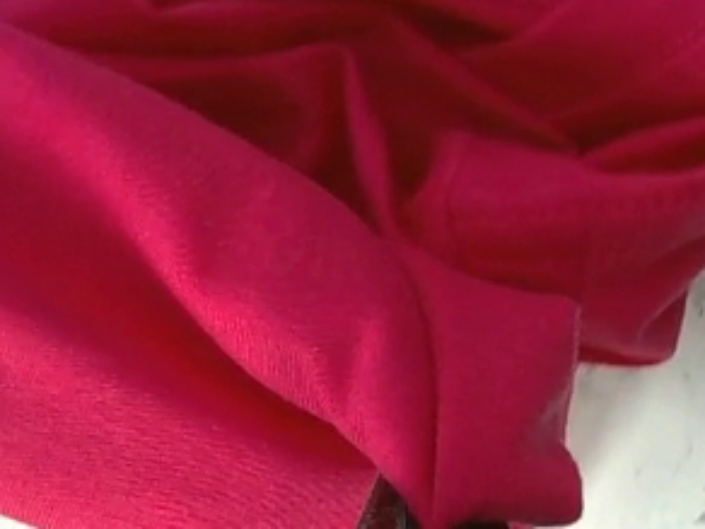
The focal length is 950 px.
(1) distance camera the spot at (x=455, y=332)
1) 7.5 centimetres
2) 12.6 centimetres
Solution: 2
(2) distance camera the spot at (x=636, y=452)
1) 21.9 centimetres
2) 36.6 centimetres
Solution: 1
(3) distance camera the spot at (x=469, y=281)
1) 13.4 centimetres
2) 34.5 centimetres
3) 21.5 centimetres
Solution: 1
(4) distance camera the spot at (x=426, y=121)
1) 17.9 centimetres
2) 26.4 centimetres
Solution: 1
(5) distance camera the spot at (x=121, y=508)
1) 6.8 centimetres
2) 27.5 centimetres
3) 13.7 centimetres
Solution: 3
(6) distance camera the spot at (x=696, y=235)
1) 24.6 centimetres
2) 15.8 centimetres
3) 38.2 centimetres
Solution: 2
